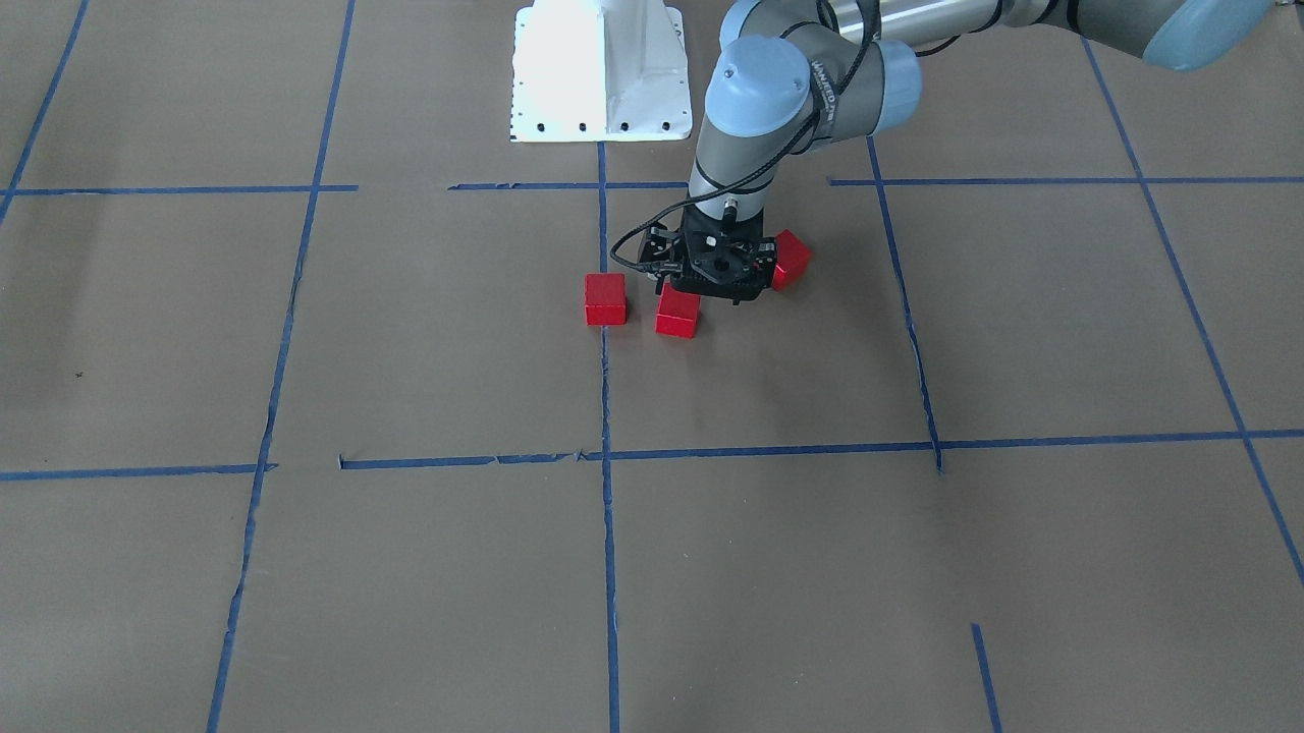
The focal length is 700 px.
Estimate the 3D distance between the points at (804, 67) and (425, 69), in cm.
73.2
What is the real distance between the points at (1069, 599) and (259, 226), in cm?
110.1
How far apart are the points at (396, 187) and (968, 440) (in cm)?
82.4
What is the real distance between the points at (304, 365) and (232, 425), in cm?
10.3
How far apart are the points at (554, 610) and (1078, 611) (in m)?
0.58
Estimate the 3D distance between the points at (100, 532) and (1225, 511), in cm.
129.7
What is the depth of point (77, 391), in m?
0.84
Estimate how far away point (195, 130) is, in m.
1.00
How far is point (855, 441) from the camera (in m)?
0.85
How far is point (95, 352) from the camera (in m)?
0.86
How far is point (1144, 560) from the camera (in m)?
0.81
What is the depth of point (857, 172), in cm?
102.3
